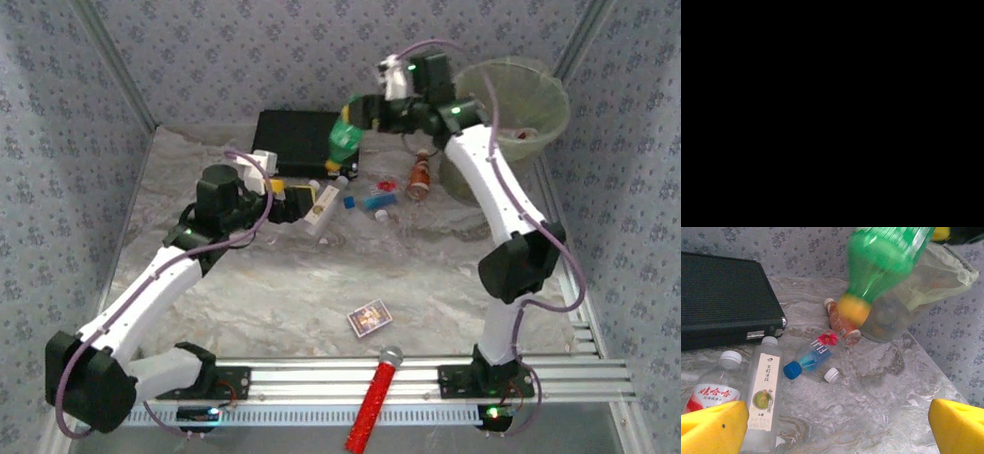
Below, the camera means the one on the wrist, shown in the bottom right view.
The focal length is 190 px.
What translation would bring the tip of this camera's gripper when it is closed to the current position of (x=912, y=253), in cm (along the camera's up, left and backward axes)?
(10.4, -6.0, -5.3)

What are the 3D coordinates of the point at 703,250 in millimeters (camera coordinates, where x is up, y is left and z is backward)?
(206, 301, -420)

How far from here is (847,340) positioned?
0.468m

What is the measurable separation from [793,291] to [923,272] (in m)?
0.353

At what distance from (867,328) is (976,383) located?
46.9cm

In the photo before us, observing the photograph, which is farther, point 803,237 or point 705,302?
point 803,237

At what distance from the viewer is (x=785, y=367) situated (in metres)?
0.349

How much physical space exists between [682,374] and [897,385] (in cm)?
47.6

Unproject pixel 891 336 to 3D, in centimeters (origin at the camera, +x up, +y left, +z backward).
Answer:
(1.4, -17.0, -55.9)

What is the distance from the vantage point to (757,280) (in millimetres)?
412

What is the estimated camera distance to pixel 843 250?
0.645m

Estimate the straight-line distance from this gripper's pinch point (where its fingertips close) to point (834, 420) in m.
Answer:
0.299

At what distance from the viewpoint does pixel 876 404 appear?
0.437 metres

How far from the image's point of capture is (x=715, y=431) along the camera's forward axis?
0.070 meters

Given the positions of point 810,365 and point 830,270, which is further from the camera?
point 830,270

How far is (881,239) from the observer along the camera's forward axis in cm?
13.6

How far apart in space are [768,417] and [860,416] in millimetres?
209

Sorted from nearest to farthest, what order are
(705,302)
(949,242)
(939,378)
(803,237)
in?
1. (949,242)
2. (705,302)
3. (803,237)
4. (939,378)

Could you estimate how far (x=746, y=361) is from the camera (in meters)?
0.358

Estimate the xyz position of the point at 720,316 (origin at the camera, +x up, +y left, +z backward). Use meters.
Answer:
(0.042, 0.197, -0.317)

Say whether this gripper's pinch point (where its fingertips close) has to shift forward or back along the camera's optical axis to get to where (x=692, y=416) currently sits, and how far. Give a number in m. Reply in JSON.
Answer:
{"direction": "back", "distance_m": 0.020}

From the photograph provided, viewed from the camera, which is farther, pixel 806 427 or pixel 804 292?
pixel 804 292

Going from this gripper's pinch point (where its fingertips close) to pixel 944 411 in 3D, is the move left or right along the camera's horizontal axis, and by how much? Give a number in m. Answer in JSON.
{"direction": "right", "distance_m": 0.046}

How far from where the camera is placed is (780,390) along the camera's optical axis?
300 millimetres

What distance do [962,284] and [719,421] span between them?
443 mm

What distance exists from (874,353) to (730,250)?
46.3 cm

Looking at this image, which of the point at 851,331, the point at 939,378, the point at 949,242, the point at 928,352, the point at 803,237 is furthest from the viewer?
the point at 928,352
